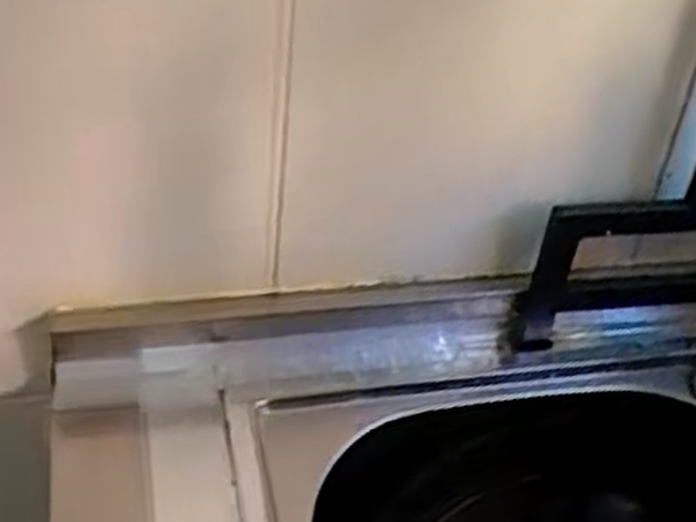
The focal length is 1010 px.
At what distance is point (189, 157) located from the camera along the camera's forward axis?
1.859 feet

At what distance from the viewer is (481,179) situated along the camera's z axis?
0.640 meters

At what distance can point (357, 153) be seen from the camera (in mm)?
611

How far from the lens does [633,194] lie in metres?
0.643

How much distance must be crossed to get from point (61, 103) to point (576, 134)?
1.029 ft

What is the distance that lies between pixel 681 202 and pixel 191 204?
300 mm

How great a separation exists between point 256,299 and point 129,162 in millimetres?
121

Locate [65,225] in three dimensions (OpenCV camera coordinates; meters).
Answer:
(-0.160, -0.020, 0.570)

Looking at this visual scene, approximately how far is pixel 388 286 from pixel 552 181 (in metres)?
0.124

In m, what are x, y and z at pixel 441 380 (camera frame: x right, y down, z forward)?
(0.060, 0.076, 0.656)

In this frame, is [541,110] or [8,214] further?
[541,110]

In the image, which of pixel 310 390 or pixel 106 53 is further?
pixel 310 390

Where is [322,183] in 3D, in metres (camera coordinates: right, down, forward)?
(-0.016, -0.047, 0.612)

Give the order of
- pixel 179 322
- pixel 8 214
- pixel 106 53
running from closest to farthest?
pixel 106 53, pixel 8 214, pixel 179 322

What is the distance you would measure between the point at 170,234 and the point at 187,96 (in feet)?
0.313

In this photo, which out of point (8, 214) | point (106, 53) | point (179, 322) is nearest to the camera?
point (106, 53)

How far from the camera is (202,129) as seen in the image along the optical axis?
0.553 m

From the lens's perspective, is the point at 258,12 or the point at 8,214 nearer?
the point at 258,12

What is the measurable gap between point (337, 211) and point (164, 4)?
0.649ft

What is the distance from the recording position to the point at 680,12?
579 mm

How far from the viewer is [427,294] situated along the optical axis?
65.2 cm

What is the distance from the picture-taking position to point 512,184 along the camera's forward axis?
2.110 ft

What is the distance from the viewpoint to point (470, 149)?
0.632 metres
